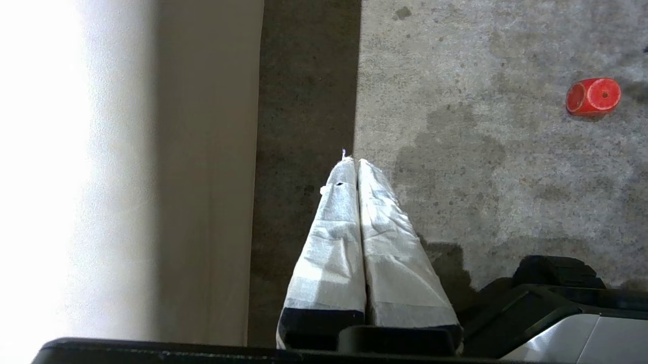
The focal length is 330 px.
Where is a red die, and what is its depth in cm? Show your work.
Pixel: (593, 96)
Edge pixels: (593, 78), (593, 117)
Size in pixels = 117 - 78 = 39 px
True size ≈ 5.8 cm
Distance = focal length * true size / size in pixels = 330 * 5.8 / 39 = 49.1 cm
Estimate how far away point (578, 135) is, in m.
0.543
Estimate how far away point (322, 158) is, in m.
0.560
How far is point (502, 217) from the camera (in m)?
0.557
